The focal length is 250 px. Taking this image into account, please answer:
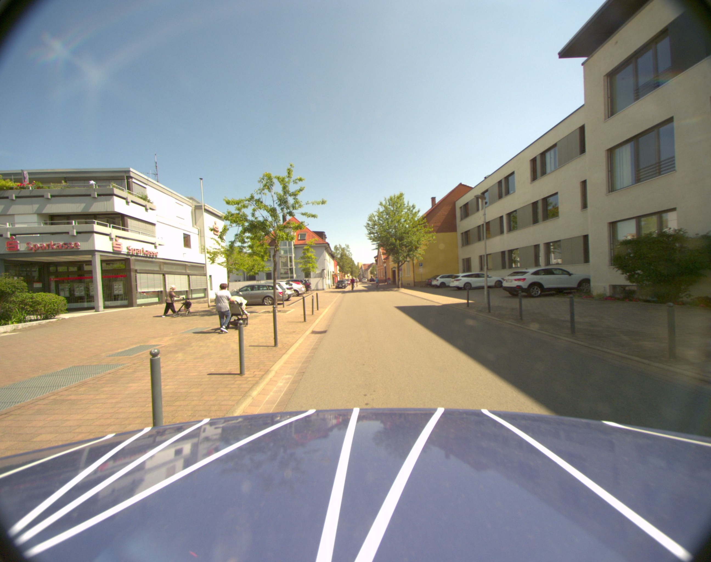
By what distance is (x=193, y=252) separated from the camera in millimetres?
24043

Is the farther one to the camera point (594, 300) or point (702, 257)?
point (594, 300)

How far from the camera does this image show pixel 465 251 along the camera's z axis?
30874 mm

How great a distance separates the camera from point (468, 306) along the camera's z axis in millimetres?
12049

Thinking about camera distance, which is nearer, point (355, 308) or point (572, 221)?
point (355, 308)

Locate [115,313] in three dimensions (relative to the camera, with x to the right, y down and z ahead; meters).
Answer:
(-13.78, 1.67, 14.24)

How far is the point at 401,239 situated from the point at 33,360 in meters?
28.1

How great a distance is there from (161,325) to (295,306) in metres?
7.12

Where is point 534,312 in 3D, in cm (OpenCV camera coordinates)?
(685, 110, 961)

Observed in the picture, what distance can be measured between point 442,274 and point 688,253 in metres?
25.3

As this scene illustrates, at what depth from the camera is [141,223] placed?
58.7ft

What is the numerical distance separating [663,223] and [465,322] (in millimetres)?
8797

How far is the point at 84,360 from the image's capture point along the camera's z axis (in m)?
5.69

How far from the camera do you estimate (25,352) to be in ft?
21.4

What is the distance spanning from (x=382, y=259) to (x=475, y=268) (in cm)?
3435

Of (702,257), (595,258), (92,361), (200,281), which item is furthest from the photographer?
(200,281)

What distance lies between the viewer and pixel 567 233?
16324mm

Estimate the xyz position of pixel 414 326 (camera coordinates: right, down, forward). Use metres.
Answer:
(1.93, 1.41, 8.35)

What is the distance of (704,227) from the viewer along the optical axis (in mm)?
8145

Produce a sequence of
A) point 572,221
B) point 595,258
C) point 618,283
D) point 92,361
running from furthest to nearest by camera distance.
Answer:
1. point 572,221
2. point 595,258
3. point 618,283
4. point 92,361

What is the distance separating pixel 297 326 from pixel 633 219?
14.2 meters

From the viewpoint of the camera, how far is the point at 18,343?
7913 millimetres

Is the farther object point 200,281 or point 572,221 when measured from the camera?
point 200,281
